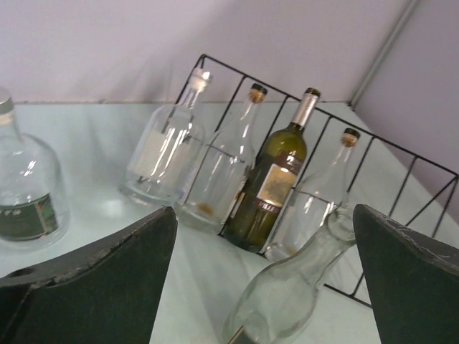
**Is the pixel column number of the silver-capped bottle at (12, 172) higher than that of the image's centre column?**
no

**As a diptych made by cutting this image in two, which panel omits the silver-capped bottle at (12, 172), right or left?**
right

